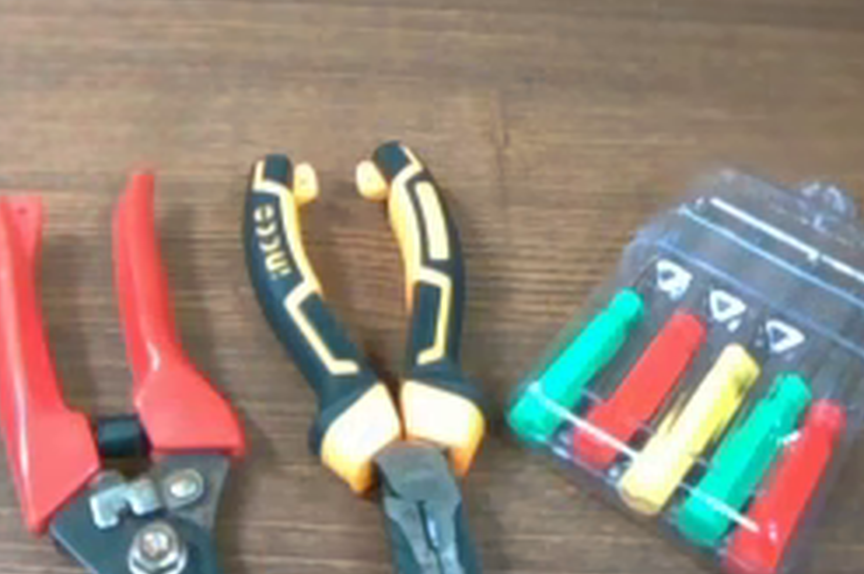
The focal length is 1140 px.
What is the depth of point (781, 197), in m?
0.329
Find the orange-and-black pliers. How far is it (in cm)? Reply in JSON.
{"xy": [134, 523], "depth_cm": 24.3}
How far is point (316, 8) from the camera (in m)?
0.411
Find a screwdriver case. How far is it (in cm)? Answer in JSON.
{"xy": [694, 400], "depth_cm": 27.7}
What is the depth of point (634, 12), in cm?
42.0
